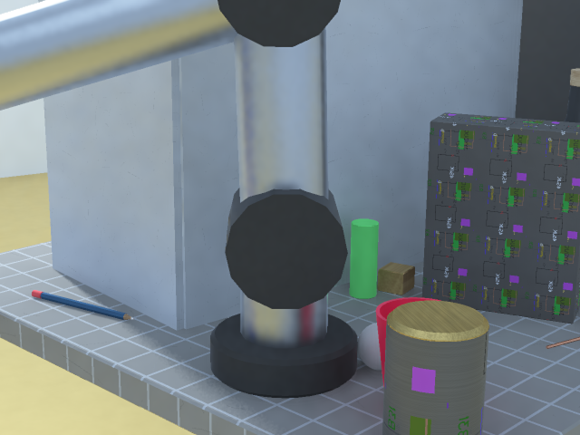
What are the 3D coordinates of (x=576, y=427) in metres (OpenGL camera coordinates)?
(0.231, -0.169, -0.823)

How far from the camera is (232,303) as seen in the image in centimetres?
104.3

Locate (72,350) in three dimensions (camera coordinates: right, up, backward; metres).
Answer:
(-0.206, -0.125, -0.968)

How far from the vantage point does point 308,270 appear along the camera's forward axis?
2.759 ft

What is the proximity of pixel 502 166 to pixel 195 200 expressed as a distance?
0.31 meters

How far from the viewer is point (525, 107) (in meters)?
1.53

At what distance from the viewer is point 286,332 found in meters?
0.87

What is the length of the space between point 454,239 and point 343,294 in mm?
138

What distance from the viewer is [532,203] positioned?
1020 millimetres

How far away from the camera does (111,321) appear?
1.03 m

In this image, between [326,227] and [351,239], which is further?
[351,239]

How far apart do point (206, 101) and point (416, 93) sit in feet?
0.97

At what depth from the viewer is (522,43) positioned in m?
1.53

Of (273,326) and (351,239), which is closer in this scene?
(273,326)

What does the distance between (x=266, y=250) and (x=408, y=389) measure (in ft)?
0.58

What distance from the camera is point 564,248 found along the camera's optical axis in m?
1.02

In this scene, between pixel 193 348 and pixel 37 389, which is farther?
pixel 37 389
